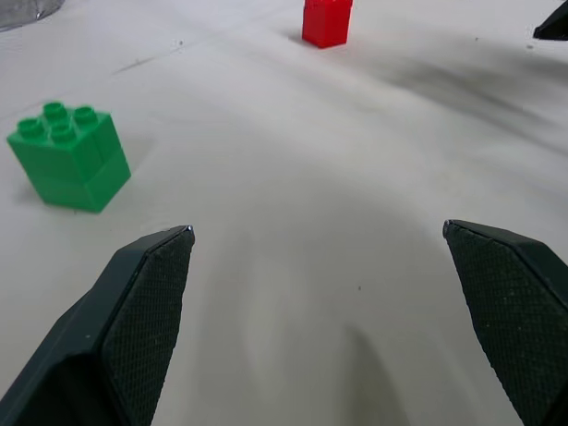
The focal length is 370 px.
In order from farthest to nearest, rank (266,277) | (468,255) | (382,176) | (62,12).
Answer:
(62,12) → (382,176) → (266,277) → (468,255)

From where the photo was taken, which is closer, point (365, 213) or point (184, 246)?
point (184, 246)

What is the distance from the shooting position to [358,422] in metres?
0.11

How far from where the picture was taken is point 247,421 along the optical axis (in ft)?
0.36

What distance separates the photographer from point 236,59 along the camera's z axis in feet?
0.98

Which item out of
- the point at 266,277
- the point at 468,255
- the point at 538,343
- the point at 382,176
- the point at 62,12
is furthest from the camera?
the point at 62,12

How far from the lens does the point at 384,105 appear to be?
25.0cm

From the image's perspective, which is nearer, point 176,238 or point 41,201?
point 176,238

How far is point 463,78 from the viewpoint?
11.08 inches

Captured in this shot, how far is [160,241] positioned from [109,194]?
0.11m

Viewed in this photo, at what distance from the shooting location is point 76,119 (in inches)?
6.29

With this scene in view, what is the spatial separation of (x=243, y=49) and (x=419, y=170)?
0.642 feet

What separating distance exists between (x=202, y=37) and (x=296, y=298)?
0.918 feet

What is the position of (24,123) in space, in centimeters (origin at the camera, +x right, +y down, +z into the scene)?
(-11.1, -3.8, 15.5)

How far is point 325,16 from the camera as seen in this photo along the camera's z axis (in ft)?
0.98

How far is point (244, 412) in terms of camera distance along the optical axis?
112 mm

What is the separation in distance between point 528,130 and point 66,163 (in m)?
0.27

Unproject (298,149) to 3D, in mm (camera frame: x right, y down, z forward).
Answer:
(9, -37, 214)

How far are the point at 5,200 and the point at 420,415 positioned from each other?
0.21 meters

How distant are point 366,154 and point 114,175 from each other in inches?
5.36

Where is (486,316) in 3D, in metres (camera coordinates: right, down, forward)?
(0.046, 0.024, 0.081)

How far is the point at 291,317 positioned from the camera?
5.42 inches

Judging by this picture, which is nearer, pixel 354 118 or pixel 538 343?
pixel 538 343
